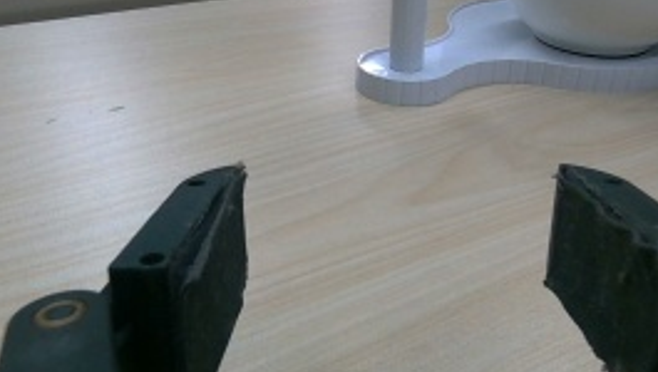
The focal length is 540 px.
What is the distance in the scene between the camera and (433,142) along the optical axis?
263mm

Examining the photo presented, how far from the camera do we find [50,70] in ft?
1.124

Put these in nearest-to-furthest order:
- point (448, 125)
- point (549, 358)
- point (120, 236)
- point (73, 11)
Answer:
point (549, 358), point (120, 236), point (448, 125), point (73, 11)

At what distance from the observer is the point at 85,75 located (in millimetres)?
337

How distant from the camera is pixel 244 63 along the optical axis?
1.157 ft

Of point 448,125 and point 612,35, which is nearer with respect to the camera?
point 448,125

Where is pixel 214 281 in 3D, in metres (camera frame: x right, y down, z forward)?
(-0.017, 0.014, 0.082)

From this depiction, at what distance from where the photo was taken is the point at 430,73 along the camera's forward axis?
0.990 feet

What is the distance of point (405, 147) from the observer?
0.849ft

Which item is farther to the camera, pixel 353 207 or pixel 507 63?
pixel 507 63

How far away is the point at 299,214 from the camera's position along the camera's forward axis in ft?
0.708

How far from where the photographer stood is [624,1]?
28.0 cm

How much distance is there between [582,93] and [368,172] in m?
0.158

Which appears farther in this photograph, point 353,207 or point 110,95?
point 110,95

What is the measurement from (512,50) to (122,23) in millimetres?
294

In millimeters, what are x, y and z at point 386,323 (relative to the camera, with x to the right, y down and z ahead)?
(18, 43, 168)

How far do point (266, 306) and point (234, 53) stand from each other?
0.235m

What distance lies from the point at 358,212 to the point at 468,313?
6.4cm

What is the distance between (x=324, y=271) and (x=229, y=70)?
0.194m

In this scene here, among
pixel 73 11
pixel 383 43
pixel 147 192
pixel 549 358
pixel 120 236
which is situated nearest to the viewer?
pixel 549 358

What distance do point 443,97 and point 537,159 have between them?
0.073 meters

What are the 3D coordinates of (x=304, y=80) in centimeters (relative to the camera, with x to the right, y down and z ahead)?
(-1.5, -6.5, 32.9)

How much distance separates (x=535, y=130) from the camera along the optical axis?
0.272m
